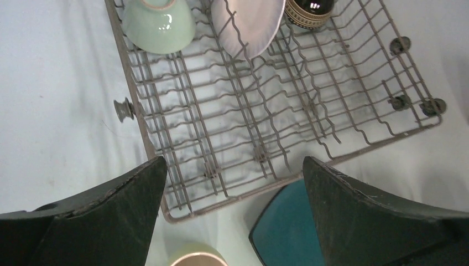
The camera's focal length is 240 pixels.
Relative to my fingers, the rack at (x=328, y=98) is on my right.
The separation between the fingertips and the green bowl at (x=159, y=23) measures 0.298 m.
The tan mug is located 0.175 m from the end effector's fingertips.
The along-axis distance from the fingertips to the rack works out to 0.257 m.
